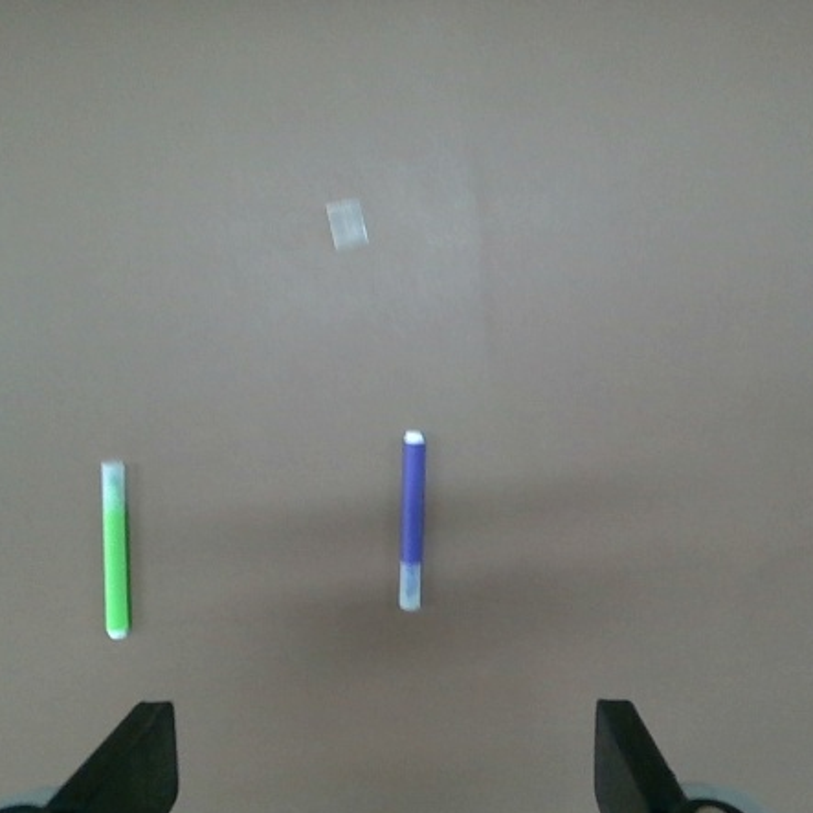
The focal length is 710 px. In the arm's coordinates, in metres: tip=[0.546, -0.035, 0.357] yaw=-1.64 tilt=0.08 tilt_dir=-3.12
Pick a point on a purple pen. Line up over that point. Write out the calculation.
Purple pen: pixel (415, 441)
Going straight down, the gripper lands at: (413, 453)
Gap right in the picture ≈ 0.001 m
Gap up in the picture ≈ 0.008 m
Picture right, in the arm's axes = (cos(yaw), sin(yaw)) = (cos(-1.64), sin(-1.64)) = (-0.069, -0.998)
Picture up, in the arm's axes = (-sin(yaw), cos(yaw)) = (0.998, -0.069)
Move = gap right × picture right + gap up × picture up = 0.001 × (-0.069, -0.998) + 0.008 × (0.998, -0.069) = (0.008, -0.002) m
Target = tip + move = (0.546, -0.035) + (0.008, -0.002) = (0.554, -0.037) m
Length of the move = √(0.008² + (-0.002)²) = 0.008 m
Lined up before the move (within 0.02 m)? 0.008 < 0.02, so yes
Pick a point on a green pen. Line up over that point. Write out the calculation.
Green pen: pixel (109, 468)
Going straight down, the gripper lands at: (413, 453)
Gap right in the picture ≈ -0.223 m
Gap up in the picture ≈ -0.007 m
Picture right, in the arm's axes = (cos(yaw), sin(yaw)) = (cos(-1.64), sin(-1.64)) = (-0.069, -0.998)
Picture up, in the arm's axes = (-sin(yaw), cos(yaw)) = (0.998, -0.069)
Move = gap right × picture right + gap up × picture up = -0.223 × (-0.069, -0.998) + (-0.007) × (0.998, -0.069) = (0.008, 0.223) m
Target = tip + move = (0.546, -0.035) + (0.008, 0.223) = (0.554, 0.188) m
Length of the move = √(0.008² + 0.223²) = 0.223 m
Lined up before the move (within 0.02 m)? 0.223 ≥ 0.02, so no
